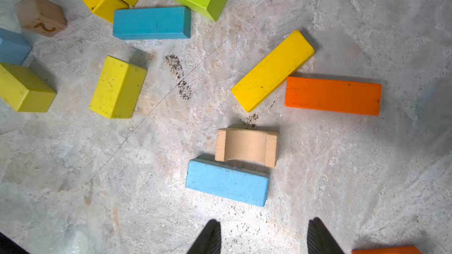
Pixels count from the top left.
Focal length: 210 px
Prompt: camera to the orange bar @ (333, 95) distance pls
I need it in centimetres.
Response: Roughly 20.2 centimetres from the viewpoint.

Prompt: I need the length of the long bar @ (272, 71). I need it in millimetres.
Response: About 90 millimetres.

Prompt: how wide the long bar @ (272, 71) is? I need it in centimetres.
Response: Best guess: 3.1 centimetres.

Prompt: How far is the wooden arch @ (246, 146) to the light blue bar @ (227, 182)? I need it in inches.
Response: 1.5 inches or so.

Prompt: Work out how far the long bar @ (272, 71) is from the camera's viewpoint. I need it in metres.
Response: Roughly 0.212 metres.

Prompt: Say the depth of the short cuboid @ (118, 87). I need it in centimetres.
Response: Its depth is about 22.0 centimetres.

